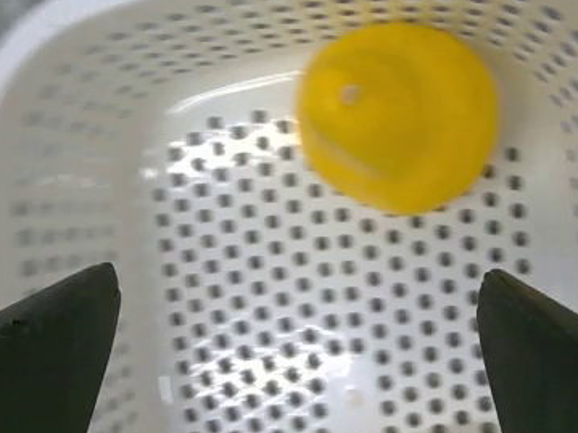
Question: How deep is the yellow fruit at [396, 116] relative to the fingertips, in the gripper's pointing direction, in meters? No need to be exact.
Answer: roughly 0.06 meters

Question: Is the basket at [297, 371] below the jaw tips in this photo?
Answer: yes

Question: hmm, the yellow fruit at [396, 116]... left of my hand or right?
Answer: right

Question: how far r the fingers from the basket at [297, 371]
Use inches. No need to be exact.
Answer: roughly 6 inches

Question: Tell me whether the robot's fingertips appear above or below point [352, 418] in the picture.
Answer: above

